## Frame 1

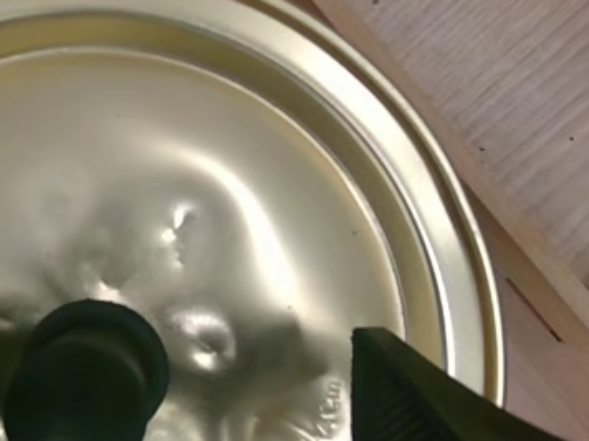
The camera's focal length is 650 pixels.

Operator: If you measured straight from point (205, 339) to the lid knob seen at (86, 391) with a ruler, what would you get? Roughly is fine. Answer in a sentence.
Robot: The Euclidean distance from point (205, 339) to the lid knob seen at (86, 391) measures 3 centimeters.
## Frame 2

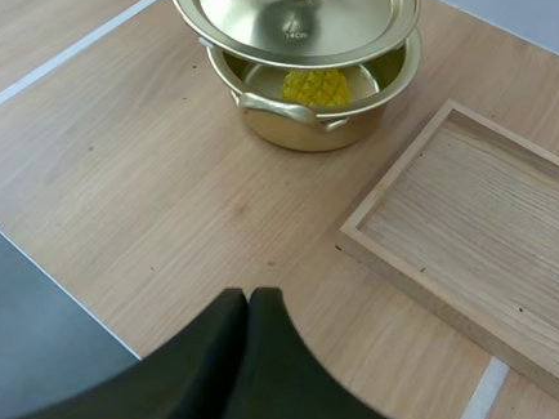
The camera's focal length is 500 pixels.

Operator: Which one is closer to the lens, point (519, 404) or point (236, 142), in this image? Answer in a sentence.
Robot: Checking point (519, 404) against point (236, 142), the one with less depth is point (519, 404).
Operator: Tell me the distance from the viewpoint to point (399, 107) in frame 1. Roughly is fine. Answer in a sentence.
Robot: Seen from the camera, point (399, 107) in frame 1 lies at a depth of 14 centimeters.
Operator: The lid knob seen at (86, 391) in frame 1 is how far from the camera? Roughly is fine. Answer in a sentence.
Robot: The z-distance from the camera to the lid knob seen at (86, 391) in frame 1 is 10 centimeters.
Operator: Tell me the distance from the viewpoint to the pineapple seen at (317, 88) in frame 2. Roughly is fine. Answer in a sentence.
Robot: The pineapple seen at (317, 88) in frame 2 sits 37 centimeters from the camera.
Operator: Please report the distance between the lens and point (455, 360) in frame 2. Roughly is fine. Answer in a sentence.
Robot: From where the picture was taken, point (455, 360) in frame 2 is about 32 centimeters away.
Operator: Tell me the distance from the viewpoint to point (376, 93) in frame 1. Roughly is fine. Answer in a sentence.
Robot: From where the picture was taken, point (376, 93) in frame 1 is about 14 centimeters away.
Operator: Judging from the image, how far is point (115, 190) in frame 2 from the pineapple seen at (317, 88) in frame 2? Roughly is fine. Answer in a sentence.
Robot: Measured point to point, point (115, 190) in frame 2 and the pineapple seen at (317, 88) in frame 2 are 17 centimeters apart.
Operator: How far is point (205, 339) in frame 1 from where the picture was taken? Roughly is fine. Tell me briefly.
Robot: Point (205, 339) in frame 1 is at a depth of 13 centimeters.
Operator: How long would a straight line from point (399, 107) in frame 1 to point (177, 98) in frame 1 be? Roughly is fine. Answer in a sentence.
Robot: Measured in 3D, the distance from point (399, 107) in frame 1 to point (177, 98) in frame 1 is 5 centimeters.
